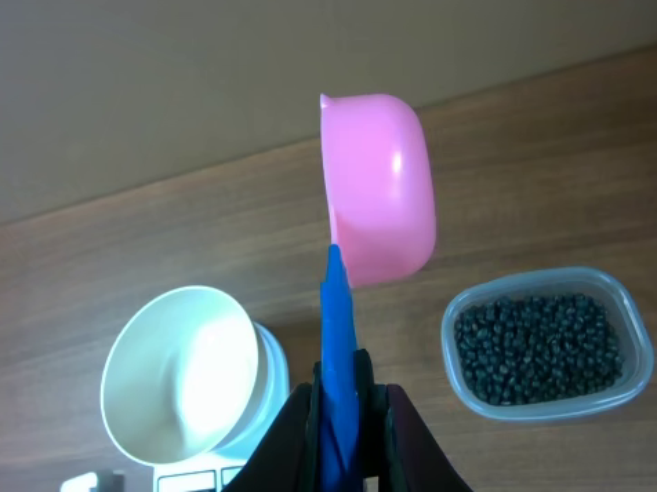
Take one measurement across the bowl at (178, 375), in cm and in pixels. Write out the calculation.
Real span ≈ 16.8 cm
Opposite edges: (145, 463), (215, 288)
Span in the image = √((215 − 145)² + (463 − 288)²) = 188 px
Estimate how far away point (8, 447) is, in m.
0.55
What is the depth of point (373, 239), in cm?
14.0
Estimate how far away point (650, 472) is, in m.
0.37
